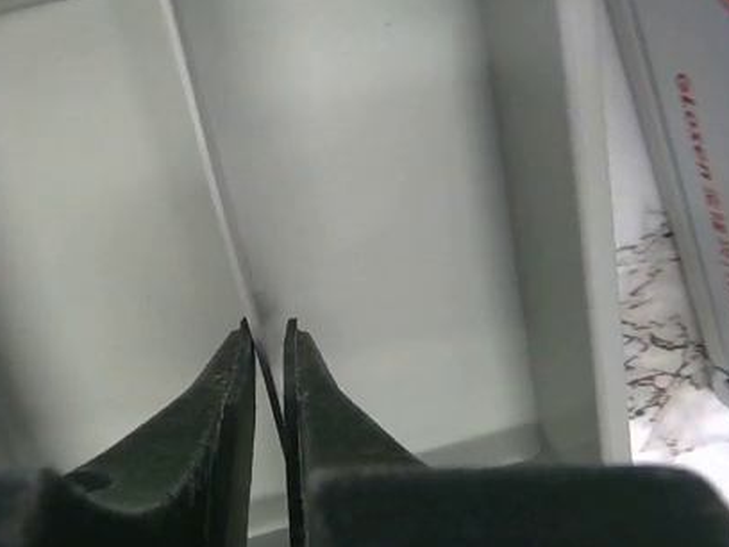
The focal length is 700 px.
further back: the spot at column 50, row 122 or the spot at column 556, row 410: the spot at column 556, row 410
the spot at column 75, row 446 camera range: 0.167m
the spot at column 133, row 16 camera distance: 0.139m
